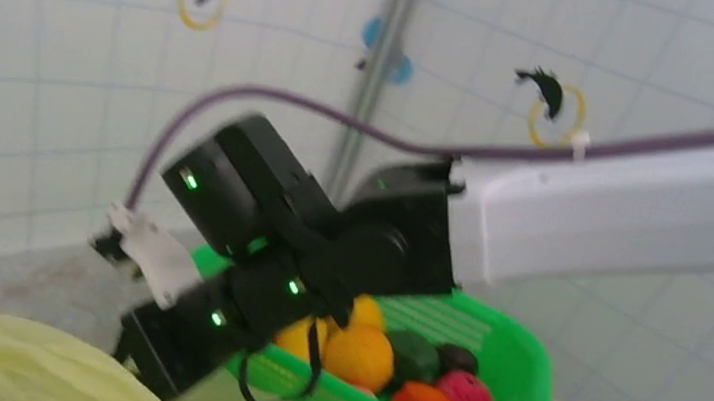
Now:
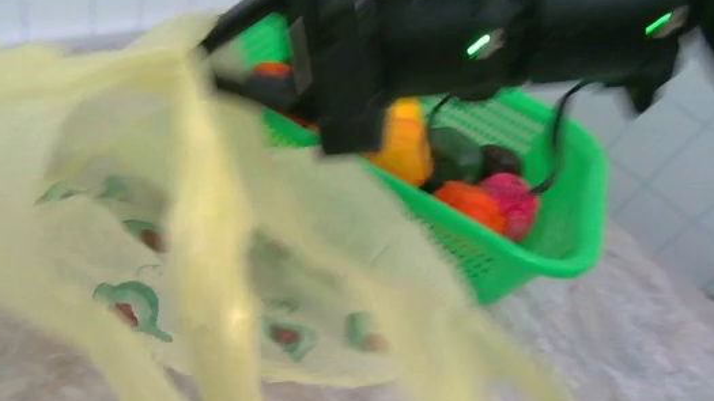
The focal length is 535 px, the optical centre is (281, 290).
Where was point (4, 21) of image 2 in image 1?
[12, 236]
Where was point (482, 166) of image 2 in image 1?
[439, 365]
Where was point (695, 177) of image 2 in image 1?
[635, 367]
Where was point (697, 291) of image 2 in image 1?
out of view
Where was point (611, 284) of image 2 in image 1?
out of view
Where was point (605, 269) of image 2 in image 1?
out of view
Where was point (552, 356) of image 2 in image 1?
out of view
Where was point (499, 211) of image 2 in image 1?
out of view
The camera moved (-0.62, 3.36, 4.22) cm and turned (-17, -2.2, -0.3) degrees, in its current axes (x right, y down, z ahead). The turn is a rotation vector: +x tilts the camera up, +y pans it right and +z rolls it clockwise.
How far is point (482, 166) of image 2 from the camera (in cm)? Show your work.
Match in image 1: (439, 365)
Lens distortion: small
Without the rotation = (439, 365) rotated by (17, 2.2, 0.3) degrees = (462, 206)
Disparity in y = 206 - 166 = 40 px
Pixels from centre = 206 - 290 = -84 px
Depth = (focal length × move down - pixels from centre × move ahead) / disparity = (535 × 3.36 - (-84) × 4.22) / 40 = (1797.6 - (-354.48)) / 40 = 2152.08 / 40 = 53.8 cm
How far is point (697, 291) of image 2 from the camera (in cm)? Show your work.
Match in image 1: out of view, so can't triangulate
Depth by eye ≈ 58.5 cm
